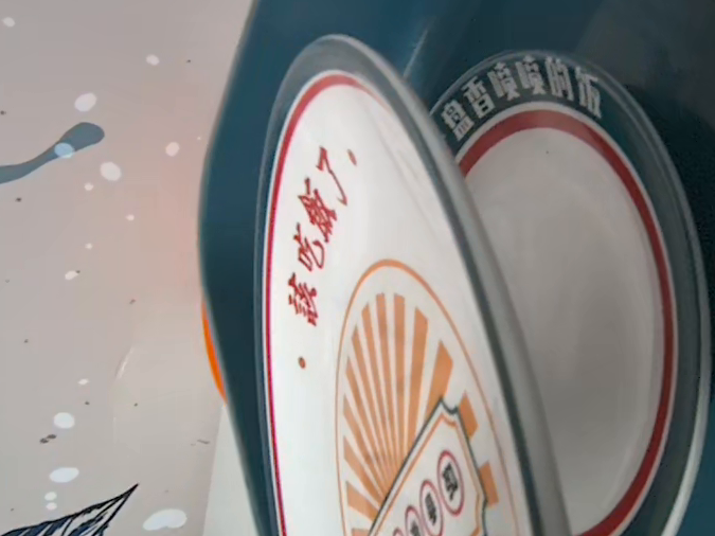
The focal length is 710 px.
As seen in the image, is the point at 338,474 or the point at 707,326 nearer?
the point at 707,326

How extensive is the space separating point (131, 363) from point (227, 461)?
0.285 feet

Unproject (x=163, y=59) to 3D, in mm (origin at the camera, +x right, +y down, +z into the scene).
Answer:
(-105, -114, 484)

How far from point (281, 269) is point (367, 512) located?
7.0 cm

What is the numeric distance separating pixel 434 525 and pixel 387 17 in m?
0.21

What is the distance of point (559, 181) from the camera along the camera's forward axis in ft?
0.73

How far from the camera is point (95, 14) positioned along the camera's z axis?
464 mm

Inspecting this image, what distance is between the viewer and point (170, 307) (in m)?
0.54

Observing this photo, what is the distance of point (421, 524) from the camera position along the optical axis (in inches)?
6.21

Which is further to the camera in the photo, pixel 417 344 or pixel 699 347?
pixel 699 347

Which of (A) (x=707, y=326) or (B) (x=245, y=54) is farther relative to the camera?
(B) (x=245, y=54)

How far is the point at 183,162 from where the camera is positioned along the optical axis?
510 millimetres

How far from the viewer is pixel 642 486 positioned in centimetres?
18.9

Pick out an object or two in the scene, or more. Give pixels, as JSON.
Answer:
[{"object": "red-ringed plate", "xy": [588, 337]}]

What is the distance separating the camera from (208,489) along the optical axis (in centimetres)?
59.4

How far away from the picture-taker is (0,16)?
0.45 meters

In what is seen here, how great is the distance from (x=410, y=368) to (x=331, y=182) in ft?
0.16

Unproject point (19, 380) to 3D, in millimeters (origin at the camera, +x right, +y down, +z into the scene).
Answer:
(-195, 67, 521)
